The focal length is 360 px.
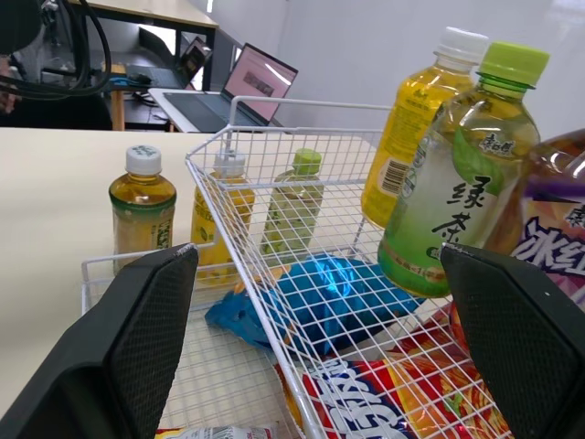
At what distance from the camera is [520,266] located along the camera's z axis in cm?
7.6

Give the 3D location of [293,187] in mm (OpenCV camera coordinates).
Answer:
(-1, -34, 374)

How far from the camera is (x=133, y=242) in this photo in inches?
13.22

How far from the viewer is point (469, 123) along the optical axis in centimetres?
18.4

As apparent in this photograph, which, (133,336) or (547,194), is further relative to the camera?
(547,194)

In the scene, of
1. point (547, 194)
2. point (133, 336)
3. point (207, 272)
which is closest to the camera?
point (133, 336)

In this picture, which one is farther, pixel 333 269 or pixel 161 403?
pixel 333 269

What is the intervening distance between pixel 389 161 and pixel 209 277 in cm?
22.0

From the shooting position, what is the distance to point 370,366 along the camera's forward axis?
250 millimetres

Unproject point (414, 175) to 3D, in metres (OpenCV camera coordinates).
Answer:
(0.072, -0.027, 0.214)

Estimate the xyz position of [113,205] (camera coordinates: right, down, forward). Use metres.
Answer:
(-0.164, -0.014, 0.323)

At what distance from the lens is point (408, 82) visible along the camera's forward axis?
0.25 metres

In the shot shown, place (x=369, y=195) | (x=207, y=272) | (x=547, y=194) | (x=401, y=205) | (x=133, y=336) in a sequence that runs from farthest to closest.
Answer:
(x=207, y=272), (x=369, y=195), (x=401, y=205), (x=547, y=194), (x=133, y=336)

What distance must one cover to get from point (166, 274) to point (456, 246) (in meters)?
0.07

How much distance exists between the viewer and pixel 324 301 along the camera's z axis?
0.28 metres

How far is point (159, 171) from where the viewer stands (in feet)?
1.06

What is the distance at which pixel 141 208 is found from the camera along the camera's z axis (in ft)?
1.04

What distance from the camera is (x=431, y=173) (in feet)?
0.65

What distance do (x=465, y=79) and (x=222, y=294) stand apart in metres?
0.30

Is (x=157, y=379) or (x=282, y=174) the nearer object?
(x=157, y=379)

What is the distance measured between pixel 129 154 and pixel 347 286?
0.22m

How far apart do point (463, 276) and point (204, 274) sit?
0.32m

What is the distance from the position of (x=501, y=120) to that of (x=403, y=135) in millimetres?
82
